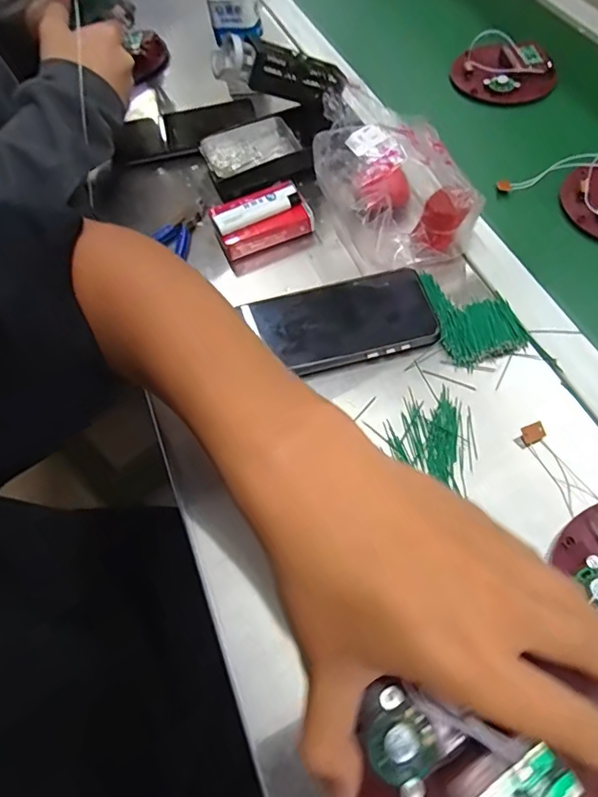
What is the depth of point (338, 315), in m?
0.42
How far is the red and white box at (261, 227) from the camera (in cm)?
47.3
